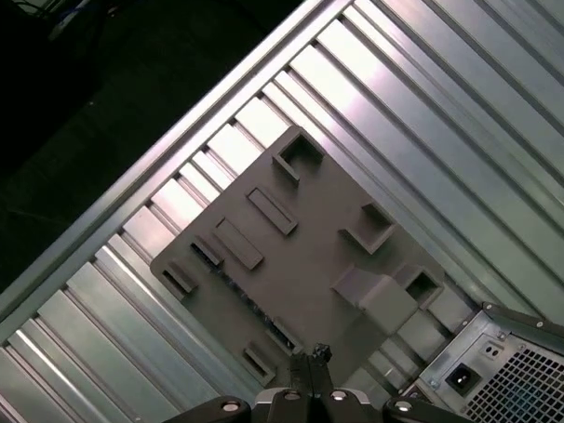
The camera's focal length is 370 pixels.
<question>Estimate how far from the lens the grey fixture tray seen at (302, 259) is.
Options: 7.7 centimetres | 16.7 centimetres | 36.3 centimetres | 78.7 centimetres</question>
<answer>36.3 centimetres</answer>
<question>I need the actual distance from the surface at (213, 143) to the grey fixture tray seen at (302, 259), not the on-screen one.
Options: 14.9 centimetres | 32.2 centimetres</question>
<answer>14.9 centimetres</answer>
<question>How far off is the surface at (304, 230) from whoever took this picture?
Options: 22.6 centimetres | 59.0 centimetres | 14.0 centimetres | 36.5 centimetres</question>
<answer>36.5 centimetres</answer>
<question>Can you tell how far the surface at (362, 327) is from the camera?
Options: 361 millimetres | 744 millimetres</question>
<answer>361 millimetres</answer>
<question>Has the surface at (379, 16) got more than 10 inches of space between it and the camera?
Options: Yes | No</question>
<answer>Yes</answer>
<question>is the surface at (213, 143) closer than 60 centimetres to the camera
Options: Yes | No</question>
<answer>Yes</answer>
